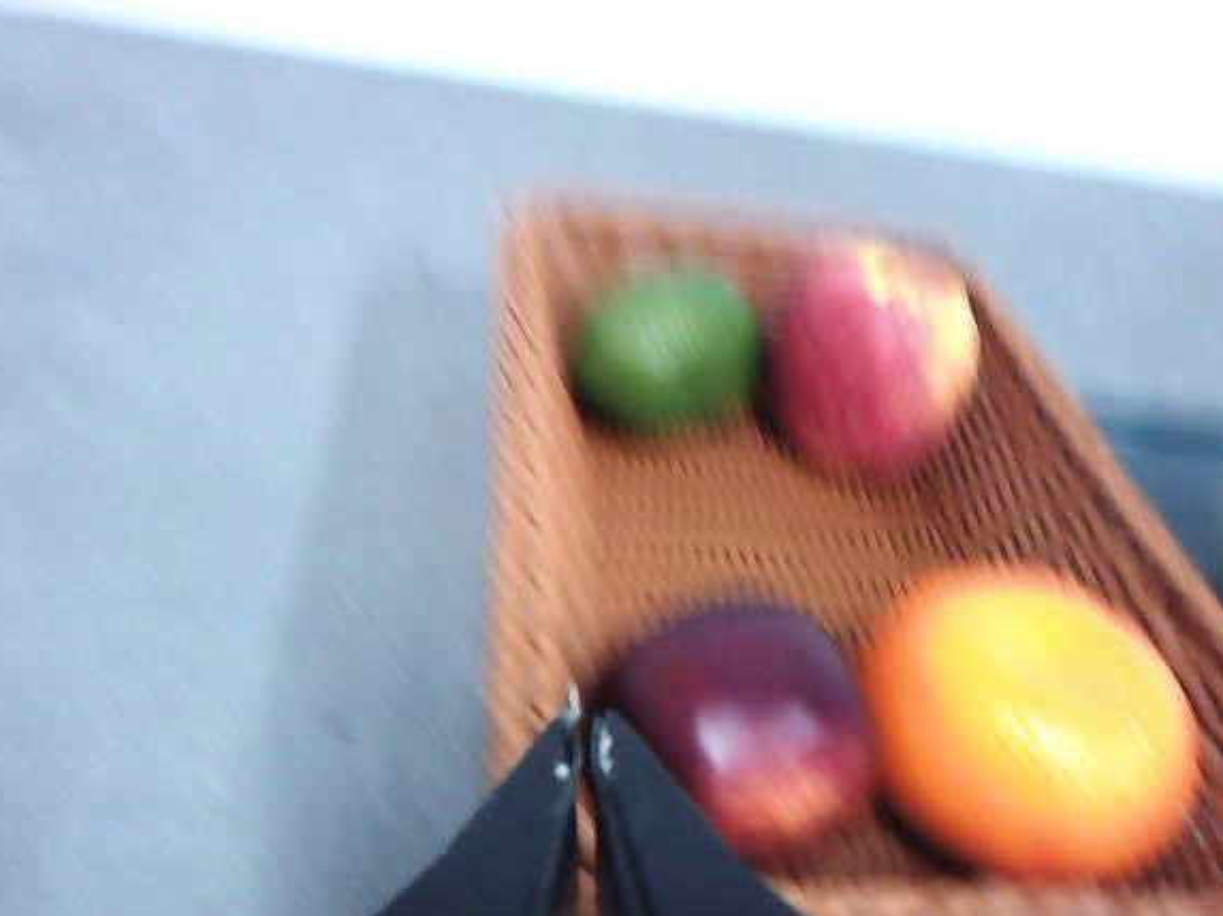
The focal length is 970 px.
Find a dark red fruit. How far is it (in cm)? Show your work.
Location: (750, 724)
Edges: (673, 622), (850, 816)
Apparent size = √((850 − 673)² + (816 − 622)²) = 263 px
Actual size ≈ 5.6 cm
Distance = focal length × actual size / apparent size = 970 × 5.6 / 263 = 20.7 cm
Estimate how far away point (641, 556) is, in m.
0.320
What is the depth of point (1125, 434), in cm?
44.1
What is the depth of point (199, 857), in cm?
23.3
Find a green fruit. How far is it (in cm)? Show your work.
Location: (669, 349)
Edges: (568, 372), (761, 326)
Apparent size = √((761 − 568)² + (372 − 326)²) = 198 px
Actual size ≈ 7.3 cm
Distance = focal length × actual size / apparent size = 970 × 7.3 / 198 = 35.8 cm
